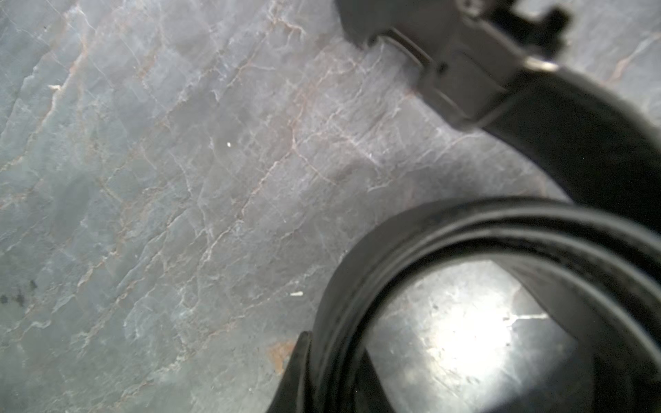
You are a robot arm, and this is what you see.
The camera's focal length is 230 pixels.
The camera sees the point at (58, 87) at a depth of 12.5 cm.
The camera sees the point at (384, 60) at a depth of 9.9 cm.
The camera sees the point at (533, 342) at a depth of 8.9 cm.
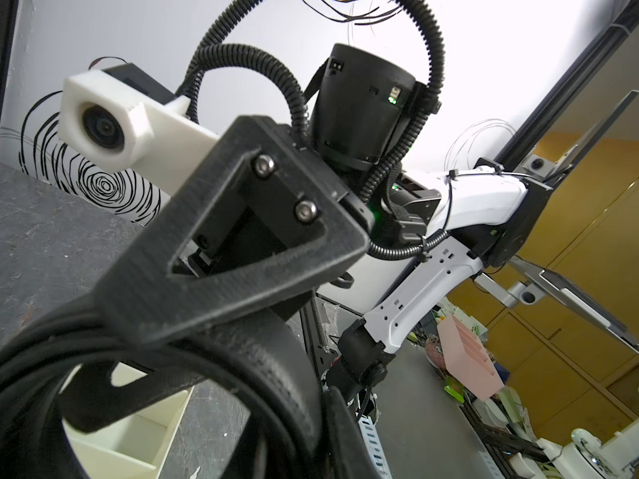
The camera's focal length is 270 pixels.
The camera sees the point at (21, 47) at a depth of 44.9 cm.
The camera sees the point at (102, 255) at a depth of 43.8 cm.
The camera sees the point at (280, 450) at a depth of 6.1 cm.
